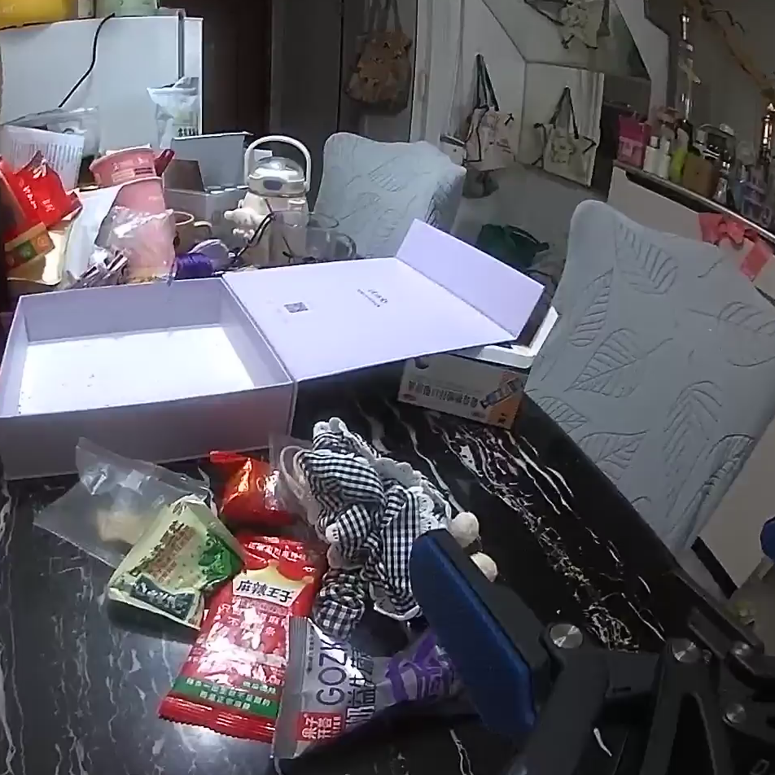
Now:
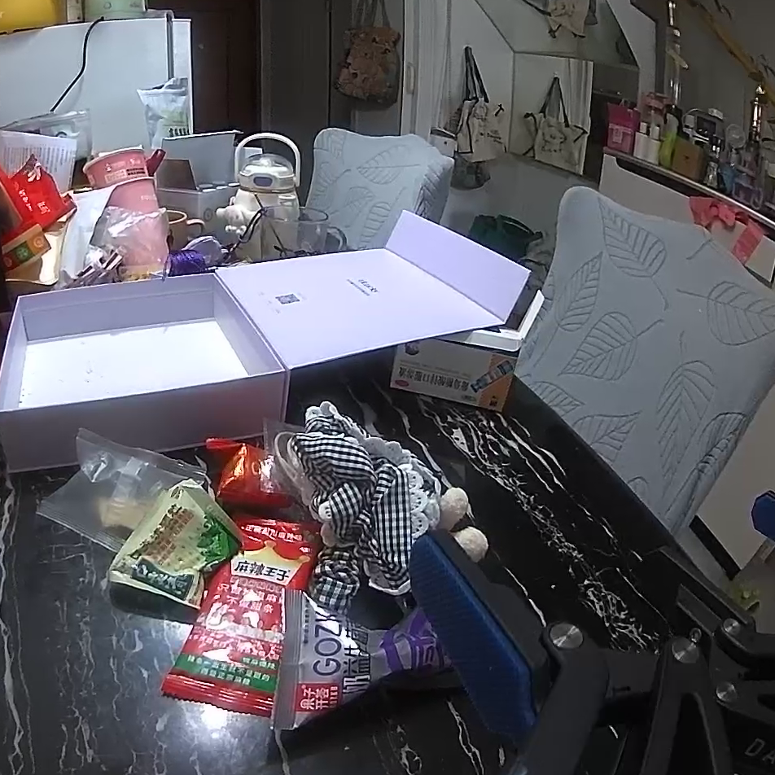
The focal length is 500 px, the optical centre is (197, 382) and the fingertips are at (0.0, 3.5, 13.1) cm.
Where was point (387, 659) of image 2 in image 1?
[392, 689]
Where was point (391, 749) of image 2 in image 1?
out of view
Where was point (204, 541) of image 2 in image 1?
[206, 559]
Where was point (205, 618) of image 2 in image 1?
[205, 639]
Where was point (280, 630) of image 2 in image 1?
[282, 654]
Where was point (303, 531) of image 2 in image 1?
[307, 551]
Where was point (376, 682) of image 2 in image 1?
[380, 712]
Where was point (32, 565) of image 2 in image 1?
[28, 577]
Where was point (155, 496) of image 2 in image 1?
[156, 511]
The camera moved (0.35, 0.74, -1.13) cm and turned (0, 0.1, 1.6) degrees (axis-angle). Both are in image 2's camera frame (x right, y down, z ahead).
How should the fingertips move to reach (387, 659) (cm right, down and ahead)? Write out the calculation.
Match in image 1: (392, 689)
Lens distortion: too large to triangulate
Depth by eye ≈ 18.5 cm
Right of the camera ≈ 8.4 cm
Down from the camera ≈ 12.2 cm
Offset = (right, down, depth) - fingertips = (8.4, 12.2, 18.5) - (0.0, 3.5, 13.1) = (8.4, 8.7, 5.4) cm
If I closed now, would that point be between the fingertips? no
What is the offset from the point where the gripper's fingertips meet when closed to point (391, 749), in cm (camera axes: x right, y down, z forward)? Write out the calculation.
Match in image 1: out of view, so can't triangulate
Depth by eye ≈ 18.4 cm
Right of the camera ≈ 9.6 cm
Down from the camera ≈ 18.1 cm
Offset = (right, down, depth) - fingertips = (9.6, 18.1, 18.4) - (0.0, 3.5, 13.1) = (9.6, 14.6, 5.3) cm
If I closed now, would that point be between the fingertips? no
